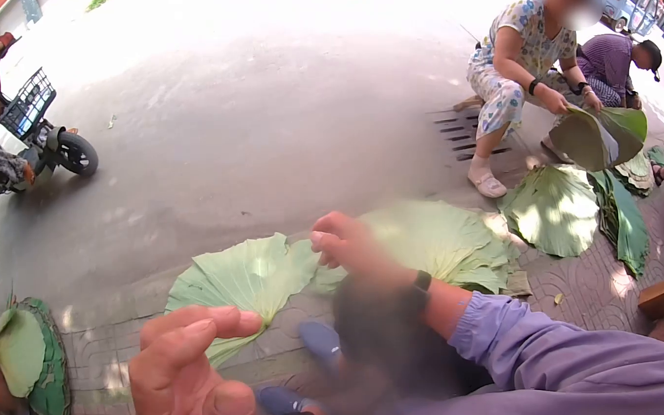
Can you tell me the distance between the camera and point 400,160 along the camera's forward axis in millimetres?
1284

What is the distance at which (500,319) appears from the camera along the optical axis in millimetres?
329

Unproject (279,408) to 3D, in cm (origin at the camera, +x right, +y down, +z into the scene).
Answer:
(-16.2, 53.8, 67.7)

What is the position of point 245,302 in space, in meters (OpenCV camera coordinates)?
(-0.283, 0.297, 0.898)

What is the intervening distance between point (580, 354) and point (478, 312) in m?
0.163

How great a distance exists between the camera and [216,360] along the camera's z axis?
77.9 centimetres

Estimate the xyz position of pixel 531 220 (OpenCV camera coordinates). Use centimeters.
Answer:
(77.6, 4.5, 99.4)

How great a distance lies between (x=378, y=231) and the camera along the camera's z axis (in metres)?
0.933

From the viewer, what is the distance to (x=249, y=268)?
0.966 metres

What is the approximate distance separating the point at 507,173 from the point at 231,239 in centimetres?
121.6

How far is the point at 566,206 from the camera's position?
3.332ft

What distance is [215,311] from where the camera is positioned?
0.147 meters

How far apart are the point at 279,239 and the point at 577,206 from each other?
128.5 cm

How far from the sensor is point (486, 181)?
3.558ft

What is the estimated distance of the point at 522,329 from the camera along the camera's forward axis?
304 mm
